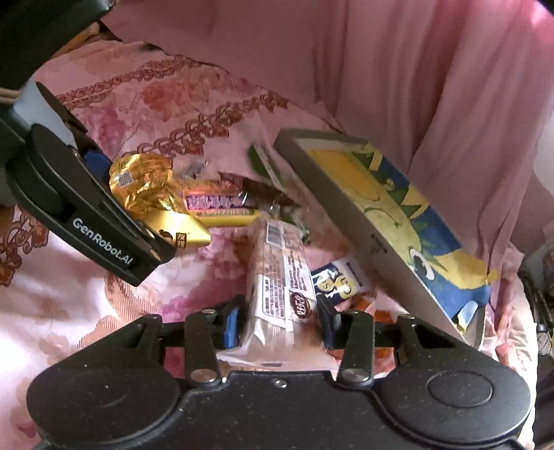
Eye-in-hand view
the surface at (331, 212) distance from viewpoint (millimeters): 278
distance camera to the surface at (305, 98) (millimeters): 487
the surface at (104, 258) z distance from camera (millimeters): 88
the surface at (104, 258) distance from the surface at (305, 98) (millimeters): 516
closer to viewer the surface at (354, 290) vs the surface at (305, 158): surface at (354, 290)
